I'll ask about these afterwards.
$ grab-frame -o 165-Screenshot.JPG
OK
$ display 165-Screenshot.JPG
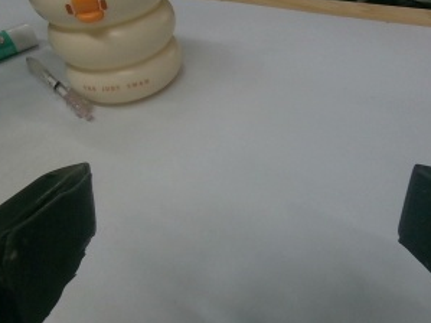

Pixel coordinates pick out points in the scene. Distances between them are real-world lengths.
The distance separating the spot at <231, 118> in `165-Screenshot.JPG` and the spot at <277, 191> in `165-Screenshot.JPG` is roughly 0.08 m.
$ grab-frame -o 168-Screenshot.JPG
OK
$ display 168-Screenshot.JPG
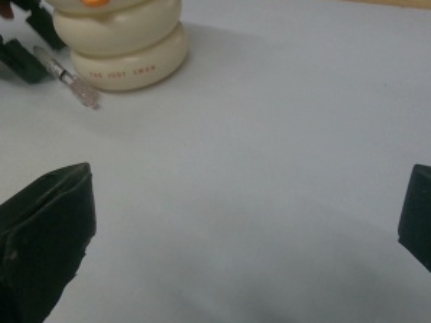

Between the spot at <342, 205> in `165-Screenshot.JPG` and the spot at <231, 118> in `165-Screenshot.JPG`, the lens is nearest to the spot at <342, 205> in `165-Screenshot.JPG`.
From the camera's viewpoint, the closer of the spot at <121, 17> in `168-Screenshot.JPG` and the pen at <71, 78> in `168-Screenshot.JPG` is the spot at <121, 17> in `168-Screenshot.JPG`.
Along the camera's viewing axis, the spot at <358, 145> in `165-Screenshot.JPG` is 0.21 m out.
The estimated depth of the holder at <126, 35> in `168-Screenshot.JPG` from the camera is 0.22 m.
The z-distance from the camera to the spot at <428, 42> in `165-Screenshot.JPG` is 0.29 m.
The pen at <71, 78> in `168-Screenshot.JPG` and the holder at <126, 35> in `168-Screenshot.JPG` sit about 0.08 m from each other.
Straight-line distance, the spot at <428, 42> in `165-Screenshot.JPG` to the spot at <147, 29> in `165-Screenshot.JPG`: 0.26 m.
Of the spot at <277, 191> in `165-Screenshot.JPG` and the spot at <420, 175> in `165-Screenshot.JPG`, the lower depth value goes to the spot at <420, 175> in `165-Screenshot.JPG`.
